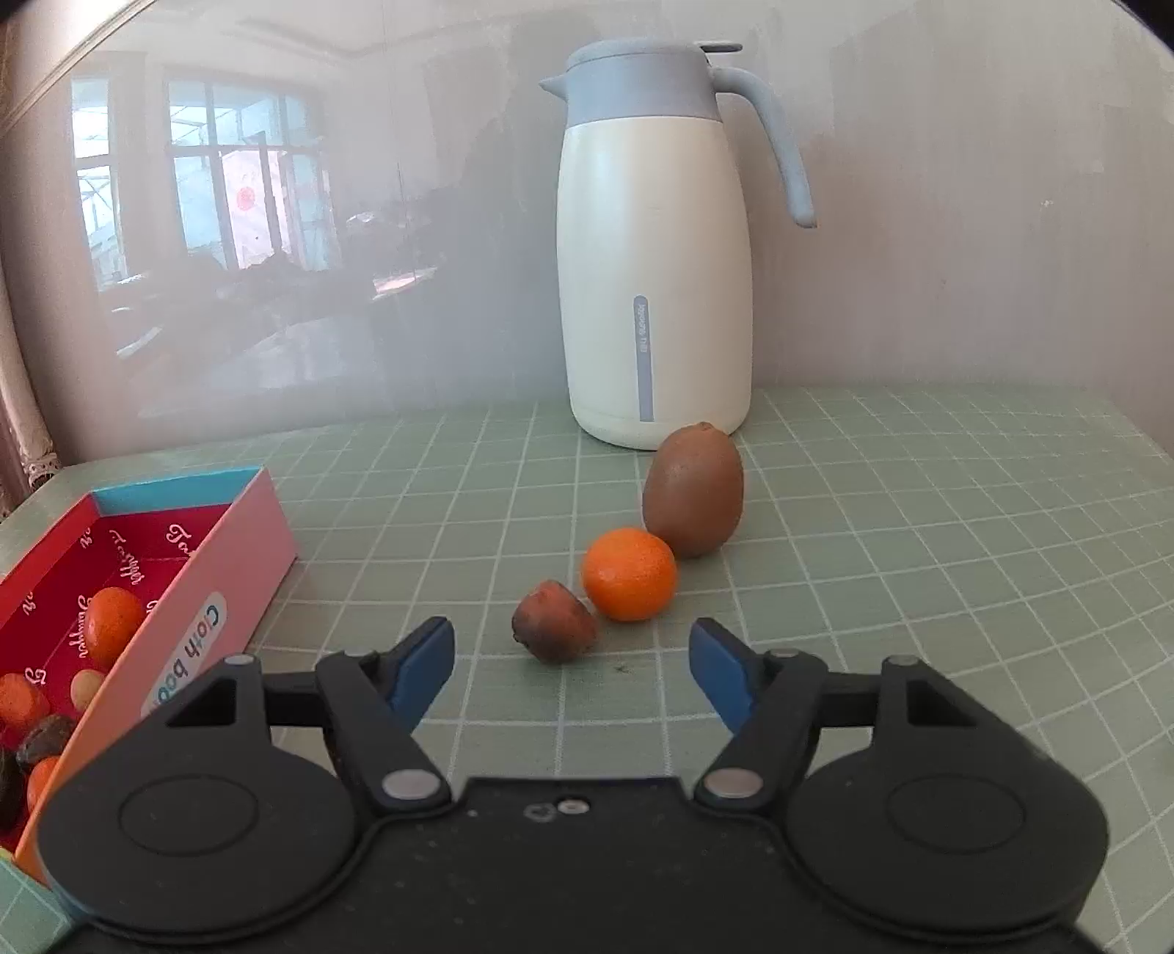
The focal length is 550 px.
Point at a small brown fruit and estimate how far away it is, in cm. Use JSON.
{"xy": [552, 624], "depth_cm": 19.3}
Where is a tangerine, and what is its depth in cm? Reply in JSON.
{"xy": [629, 568], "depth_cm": 20.7}
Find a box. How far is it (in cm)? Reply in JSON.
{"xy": [205, 548], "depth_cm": 19.6}
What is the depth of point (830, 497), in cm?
28.3
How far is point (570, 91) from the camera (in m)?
0.268
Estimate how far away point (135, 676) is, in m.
0.141
